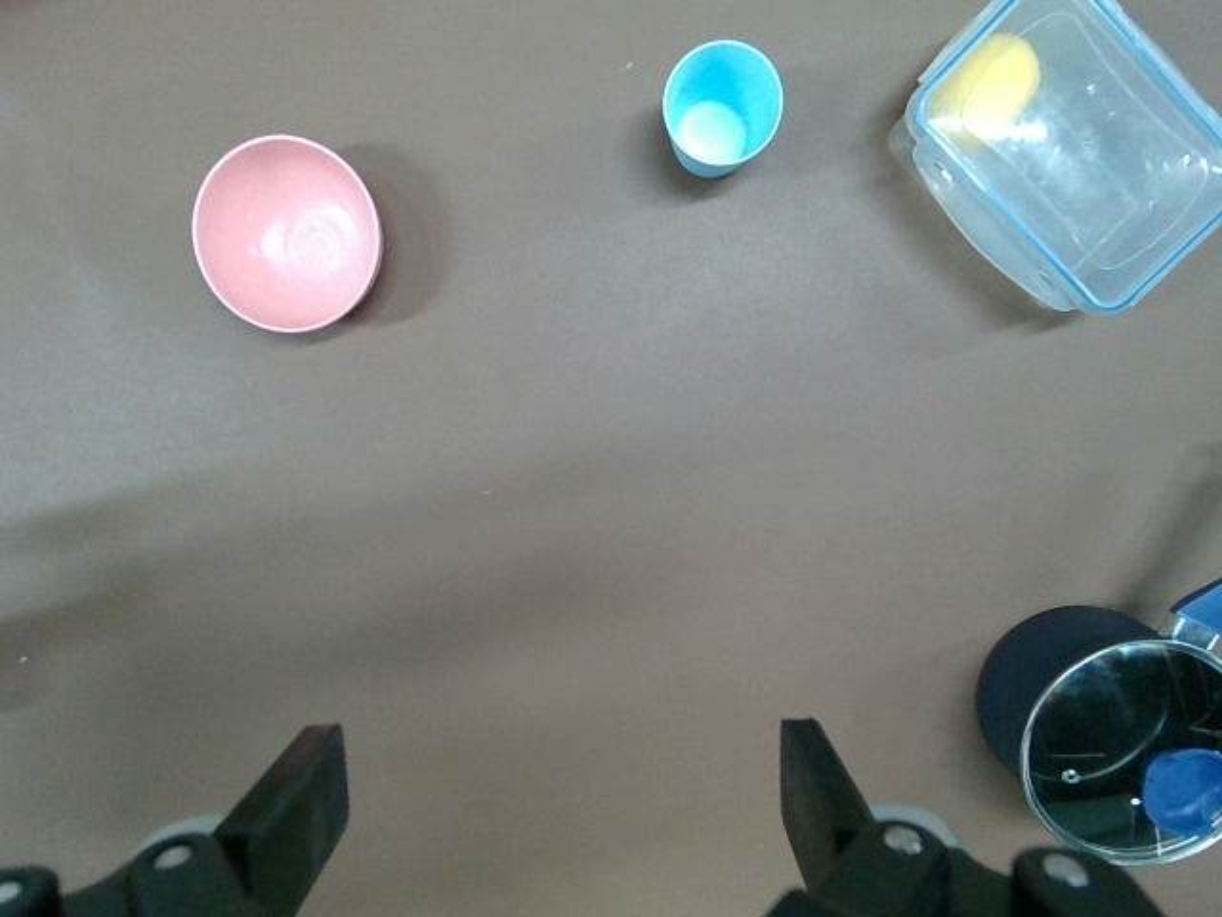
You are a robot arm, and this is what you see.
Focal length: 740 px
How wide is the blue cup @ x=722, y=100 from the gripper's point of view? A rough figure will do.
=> 8 cm.
